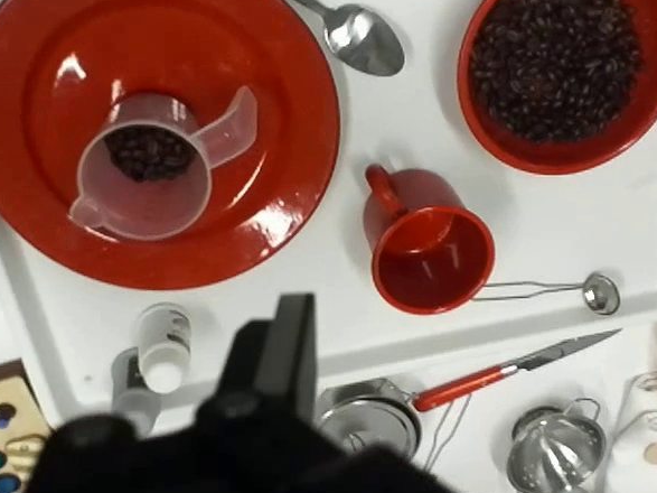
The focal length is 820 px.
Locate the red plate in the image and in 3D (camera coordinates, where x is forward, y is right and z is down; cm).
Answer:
(33, 129), at (58.9, -20.7, -8.2)

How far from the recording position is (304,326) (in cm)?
14.2

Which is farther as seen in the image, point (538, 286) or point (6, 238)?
point (538, 286)

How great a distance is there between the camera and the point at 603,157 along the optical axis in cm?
60.3

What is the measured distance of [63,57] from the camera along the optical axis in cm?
57.0

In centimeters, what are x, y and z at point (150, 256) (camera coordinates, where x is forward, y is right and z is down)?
(63.5, -13.5, 0.7)

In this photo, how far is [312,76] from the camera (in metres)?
0.584

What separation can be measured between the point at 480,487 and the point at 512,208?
1.041 ft

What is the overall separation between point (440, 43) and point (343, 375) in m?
0.289

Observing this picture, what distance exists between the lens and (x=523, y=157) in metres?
0.599

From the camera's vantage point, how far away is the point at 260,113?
608mm

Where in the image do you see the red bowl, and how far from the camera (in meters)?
[654, 64], 0.583 meters

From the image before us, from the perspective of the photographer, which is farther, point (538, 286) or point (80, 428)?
point (538, 286)

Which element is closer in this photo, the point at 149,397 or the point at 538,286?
the point at 149,397

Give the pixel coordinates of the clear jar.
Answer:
[146,204]

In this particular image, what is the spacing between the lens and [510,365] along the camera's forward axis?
758mm

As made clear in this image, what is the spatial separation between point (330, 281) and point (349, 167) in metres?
0.102

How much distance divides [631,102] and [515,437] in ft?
1.155

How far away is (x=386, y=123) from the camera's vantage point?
0.627 meters

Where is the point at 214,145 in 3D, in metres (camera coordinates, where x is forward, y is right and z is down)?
(0.534, -0.073, -0.066)
